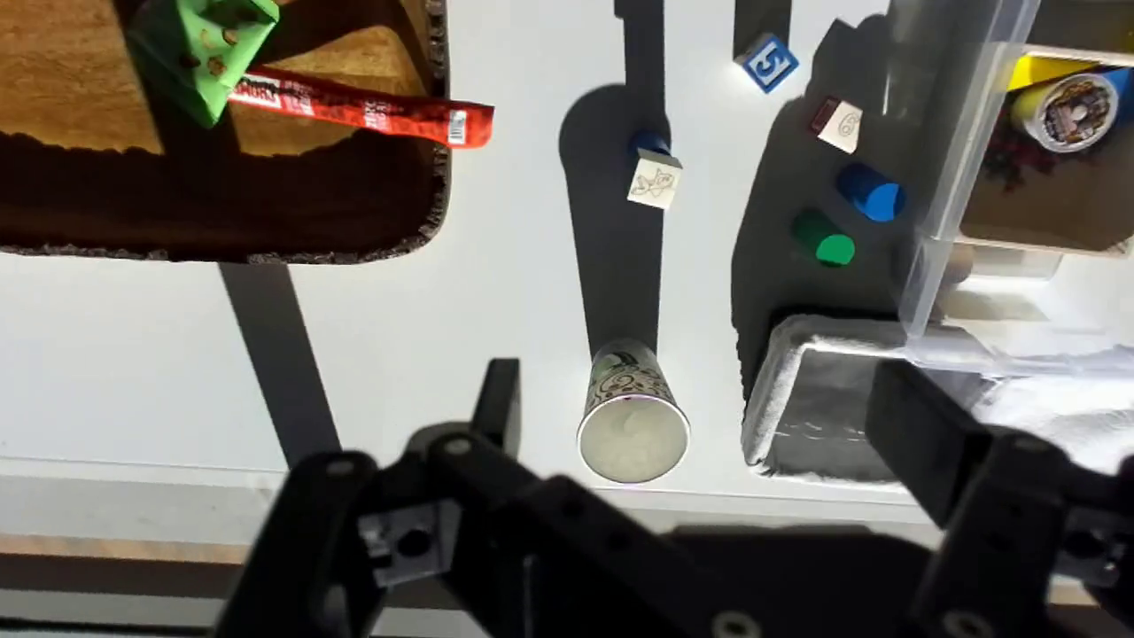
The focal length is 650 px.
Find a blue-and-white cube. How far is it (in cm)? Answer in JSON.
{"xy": [768, 64], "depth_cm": 45.7}
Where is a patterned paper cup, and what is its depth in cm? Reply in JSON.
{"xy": [633, 417], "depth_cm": 51.4}
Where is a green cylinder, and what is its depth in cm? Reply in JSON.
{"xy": [825, 237], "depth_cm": 48.6}
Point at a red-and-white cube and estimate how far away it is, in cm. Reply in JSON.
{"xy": [835, 124], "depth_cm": 47.5}
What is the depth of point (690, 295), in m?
0.572
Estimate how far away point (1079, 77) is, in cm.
44.1
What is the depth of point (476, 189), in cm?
52.8
